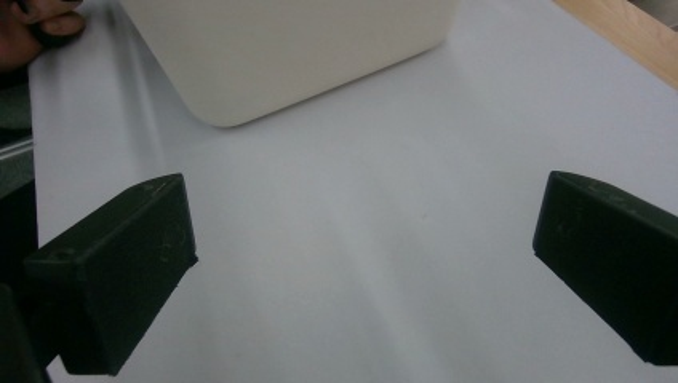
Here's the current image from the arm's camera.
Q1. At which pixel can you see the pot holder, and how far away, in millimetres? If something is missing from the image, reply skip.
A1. skip

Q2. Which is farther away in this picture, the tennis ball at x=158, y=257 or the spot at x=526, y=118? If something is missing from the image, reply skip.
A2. skip

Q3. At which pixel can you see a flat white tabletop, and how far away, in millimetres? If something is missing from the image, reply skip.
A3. x=384, y=222, 238 mm

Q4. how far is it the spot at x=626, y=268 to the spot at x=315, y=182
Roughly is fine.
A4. ~203 mm.

